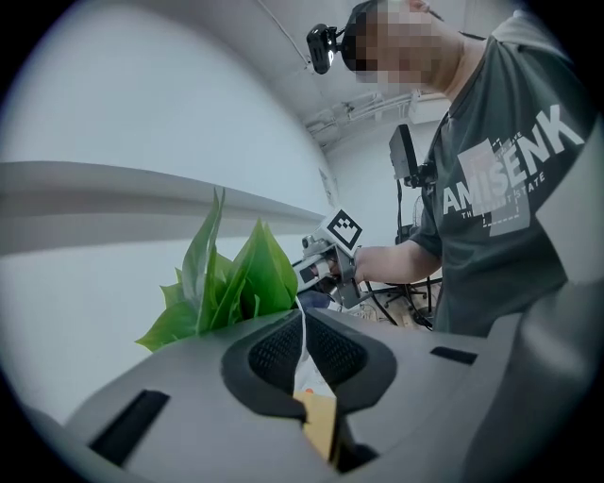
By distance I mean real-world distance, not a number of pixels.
**dist the point at (x=295, y=318) to the point at (x=312, y=176)? Reply in plain English.**
Close to 1.835 m.

**i need the depth for the point at (x=364, y=345)
Reply in plain English.**
0.054 m from the camera.

**Estimate, in the real 3D scene, the distance from the point at (x=364, y=345) to the point at (x=322, y=124). Reply in plain English.**
It's about 2.915 m.

**How far is the point at (x=295, y=318) from where the picture was taken? Reply in plain English.**
Looks like 0.092 m.

**How much is the distance from the point at (x=340, y=132) to the point at (x=388, y=271)? Reply in plain English.**
I'd say 3.008 m.

**What's the range from the camera to the point at (x=322, y=124)? Reply in plain English.**
The point at (x=322, y=124) sits about 2.062 m away.

